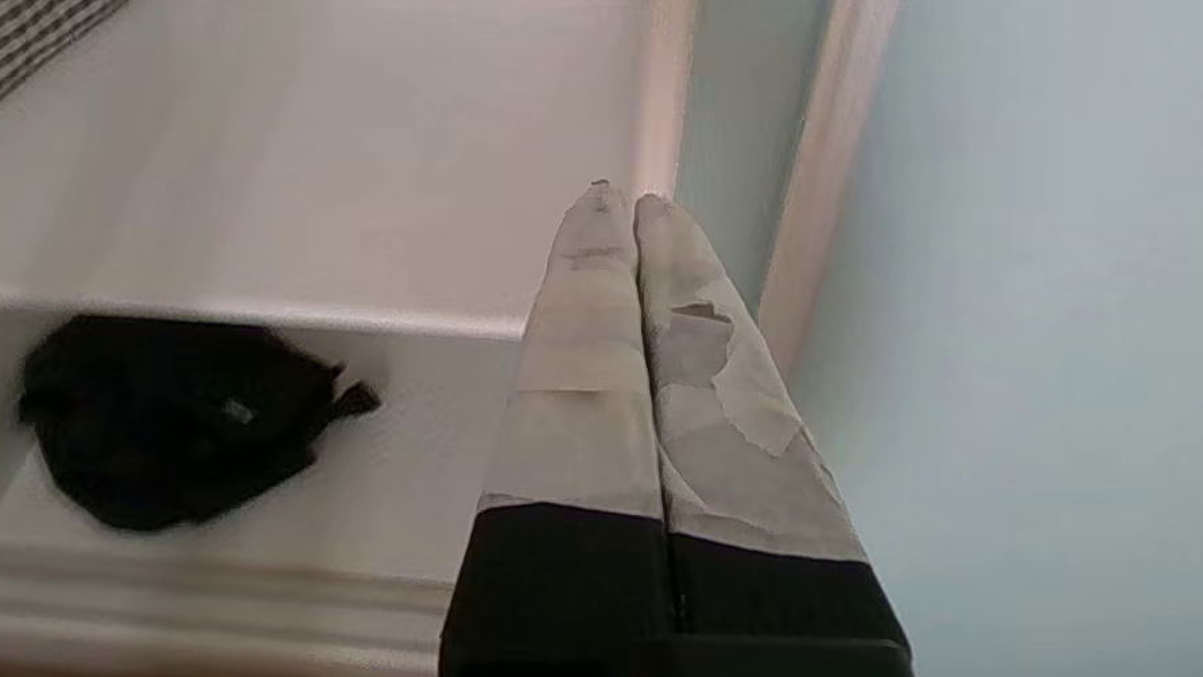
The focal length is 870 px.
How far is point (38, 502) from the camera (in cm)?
104.0
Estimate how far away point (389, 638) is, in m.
0.943
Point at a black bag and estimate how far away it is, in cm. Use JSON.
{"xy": [181, 410], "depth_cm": 104.0}
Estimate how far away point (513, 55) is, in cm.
86.6
